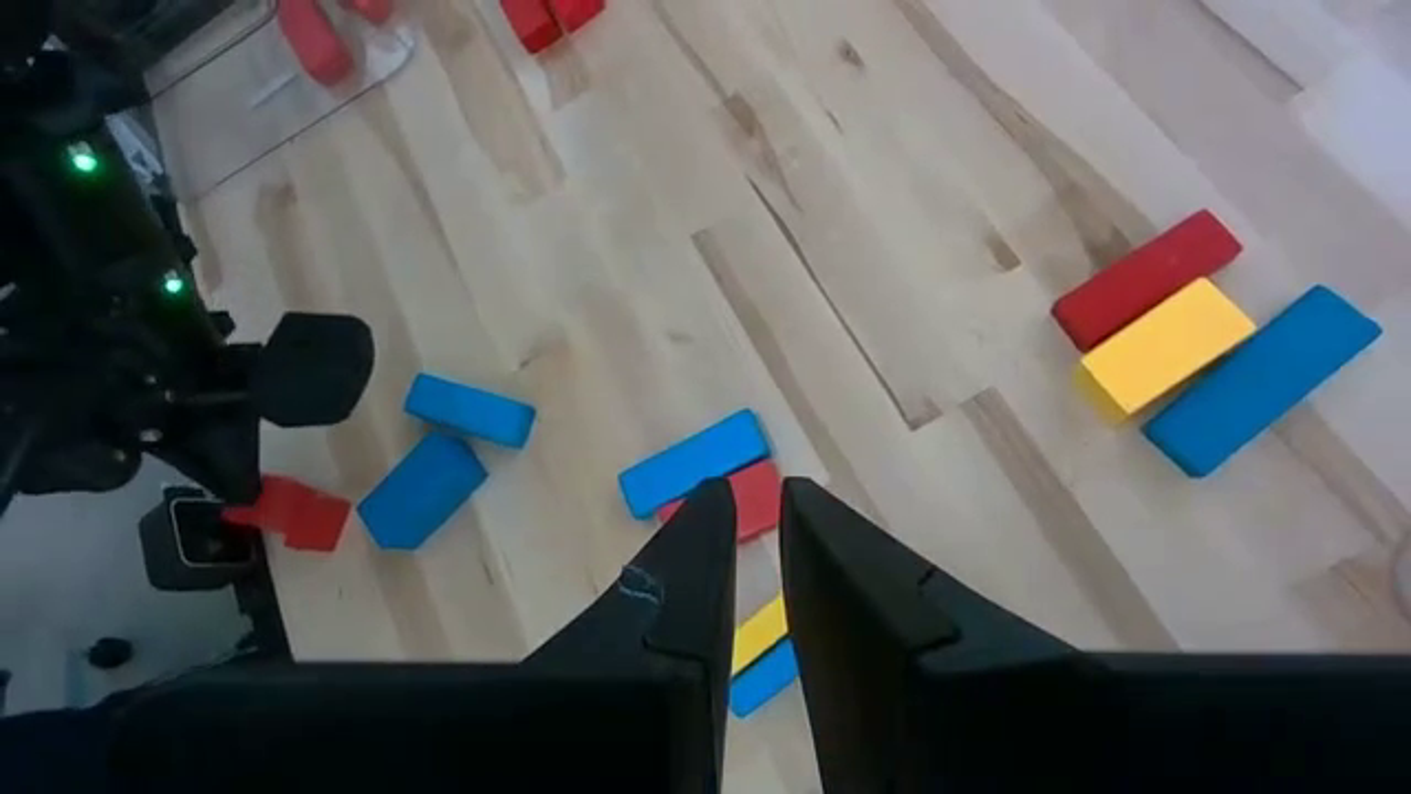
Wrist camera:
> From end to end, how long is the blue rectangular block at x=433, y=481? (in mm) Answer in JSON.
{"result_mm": 69}
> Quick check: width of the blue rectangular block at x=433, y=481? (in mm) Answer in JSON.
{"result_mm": 40}
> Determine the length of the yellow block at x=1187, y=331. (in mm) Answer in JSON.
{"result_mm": 63}
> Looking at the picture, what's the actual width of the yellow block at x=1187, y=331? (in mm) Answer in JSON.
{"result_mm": 29}
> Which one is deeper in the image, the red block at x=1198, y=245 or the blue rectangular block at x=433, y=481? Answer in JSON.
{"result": "blue rectangular block"}
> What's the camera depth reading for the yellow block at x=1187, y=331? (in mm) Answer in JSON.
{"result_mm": 289}
